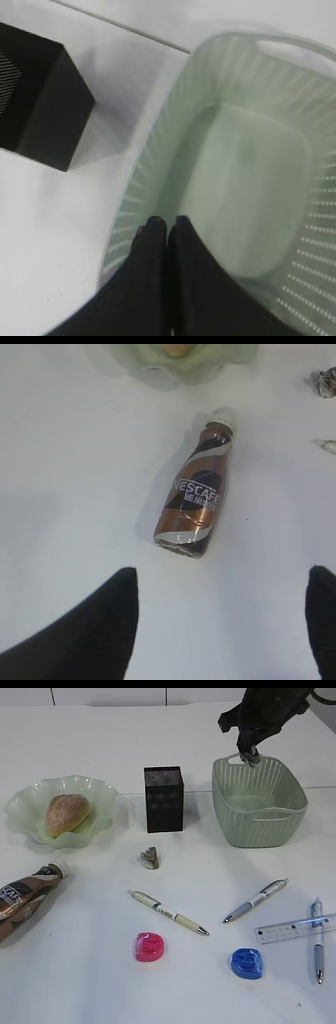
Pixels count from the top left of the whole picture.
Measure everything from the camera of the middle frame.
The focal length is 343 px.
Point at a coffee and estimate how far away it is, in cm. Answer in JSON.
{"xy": [196, 499], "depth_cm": 34.7}
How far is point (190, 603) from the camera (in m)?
0.39
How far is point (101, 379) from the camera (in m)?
0.42
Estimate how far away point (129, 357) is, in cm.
42.6
